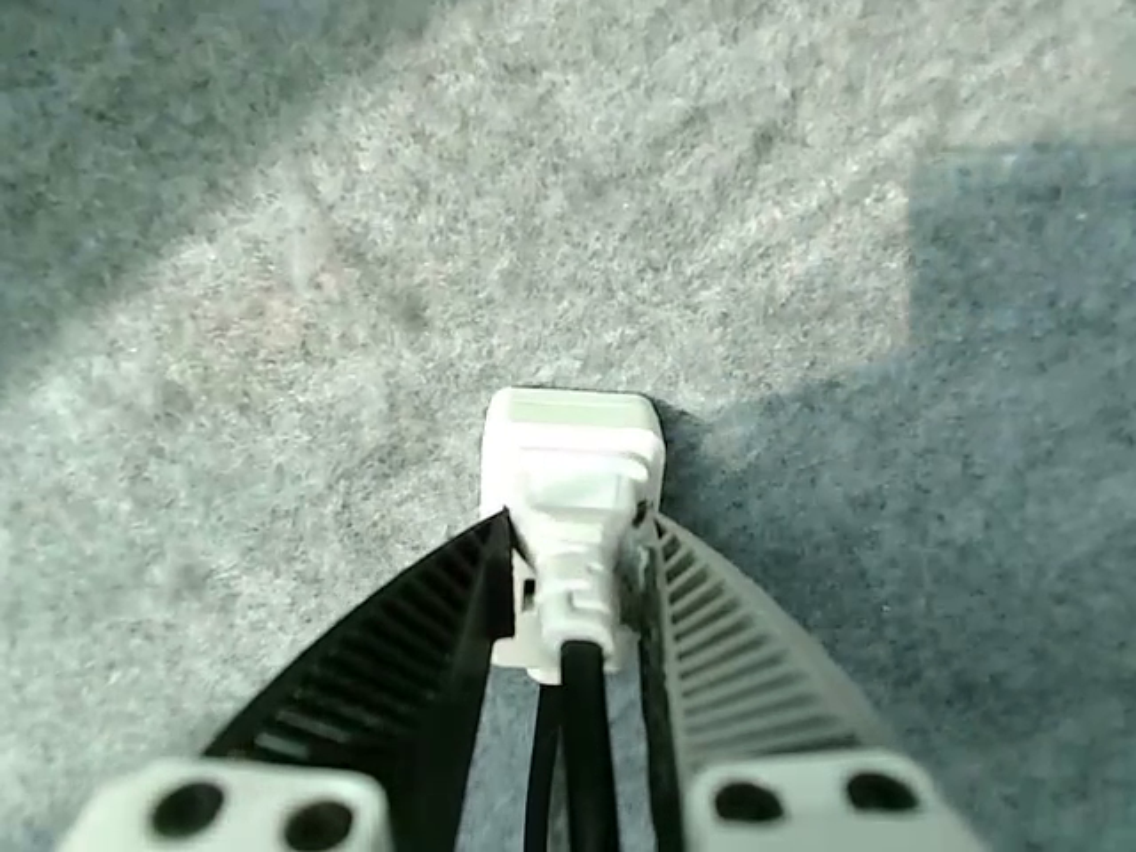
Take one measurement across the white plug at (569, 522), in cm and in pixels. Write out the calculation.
Real size ≈ 3.6 cm
Opposite edges: (562, 644), (577, 391)
Apparent size = √((577 − 562)² + (644 − 391)²) = 253 px
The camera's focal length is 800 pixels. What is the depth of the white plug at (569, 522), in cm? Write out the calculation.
Distance from the camera = focal length × real size ÷ apparent size = 800 × 3.6 ÷ 253 = 11.4 cm
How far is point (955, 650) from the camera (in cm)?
14.1
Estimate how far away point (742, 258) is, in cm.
10.8
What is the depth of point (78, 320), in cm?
11.5
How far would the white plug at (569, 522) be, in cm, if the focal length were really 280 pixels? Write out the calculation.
Distance from the camera = focal length × real size ÷ apparent size = 280 × 3.6 ÷ 253 = 4.0 cm
